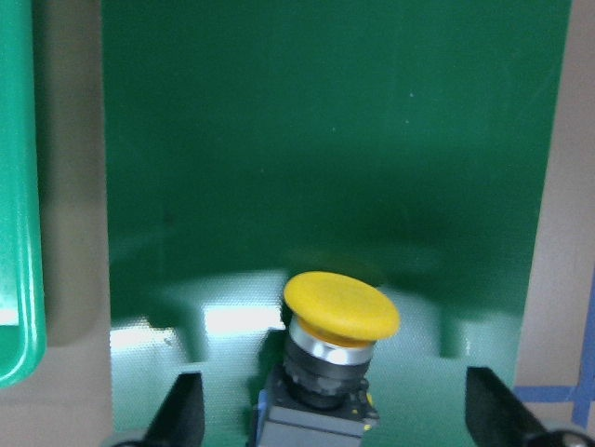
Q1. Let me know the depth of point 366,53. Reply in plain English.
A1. Seen from the camera, point 366,53 lies at a depth of 141 mm.

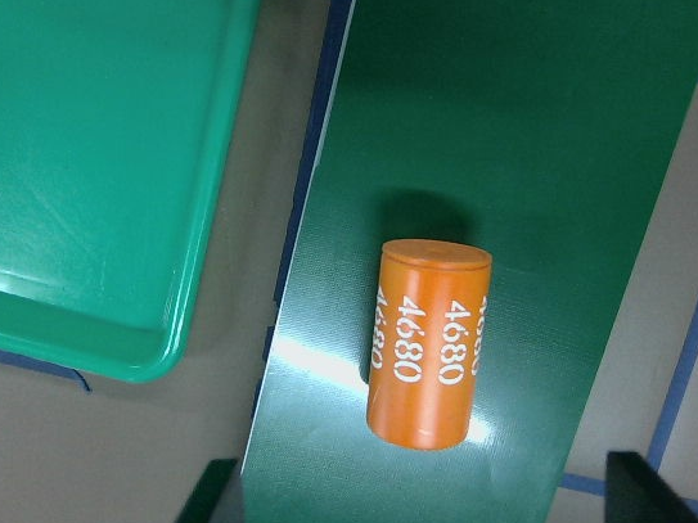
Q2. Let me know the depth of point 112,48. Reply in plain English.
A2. Seen from the camera, point 112,48 lies at a depth of 323 mm.

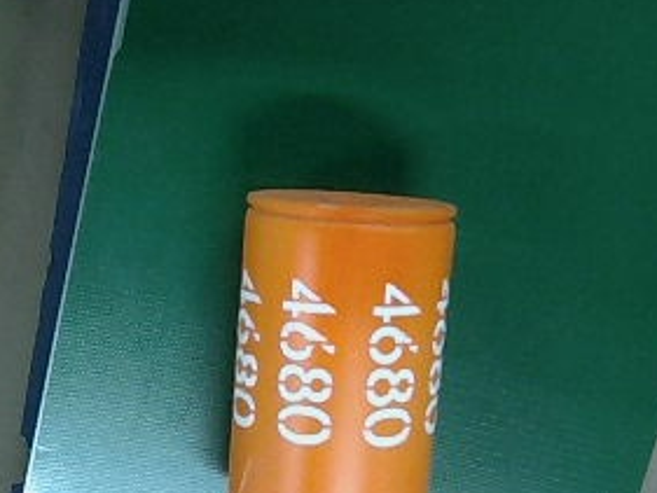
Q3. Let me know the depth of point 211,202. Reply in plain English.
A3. Seen from the camera, point 211,202 lies at a depth of 259 mm.

